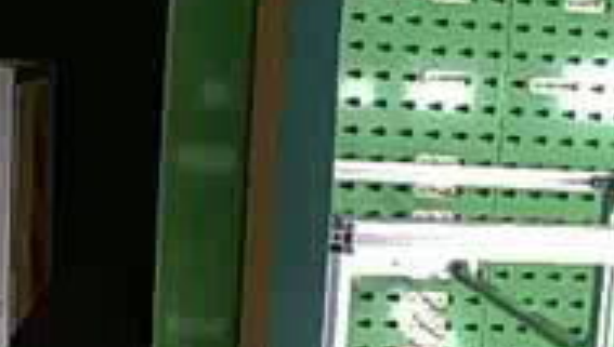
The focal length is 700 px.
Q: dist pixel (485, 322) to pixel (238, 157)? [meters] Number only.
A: 0.982
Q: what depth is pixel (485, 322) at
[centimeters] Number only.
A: 134.6
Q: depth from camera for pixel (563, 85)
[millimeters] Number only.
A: 1322
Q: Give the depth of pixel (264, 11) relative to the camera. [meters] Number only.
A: 0.466
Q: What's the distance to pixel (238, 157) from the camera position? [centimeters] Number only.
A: 48.1
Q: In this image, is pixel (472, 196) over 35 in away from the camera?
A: Yes
